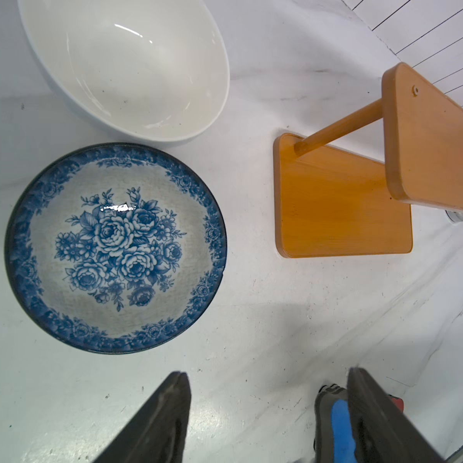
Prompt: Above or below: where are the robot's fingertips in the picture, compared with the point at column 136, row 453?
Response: above

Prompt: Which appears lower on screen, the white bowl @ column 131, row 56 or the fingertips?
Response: the fingertips

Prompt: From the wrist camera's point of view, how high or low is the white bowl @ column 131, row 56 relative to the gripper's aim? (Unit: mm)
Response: 113 mm up

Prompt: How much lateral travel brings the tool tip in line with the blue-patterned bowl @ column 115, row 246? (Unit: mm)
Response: 107 mm left

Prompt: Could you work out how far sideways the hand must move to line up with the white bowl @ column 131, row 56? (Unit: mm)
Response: 105 mm left

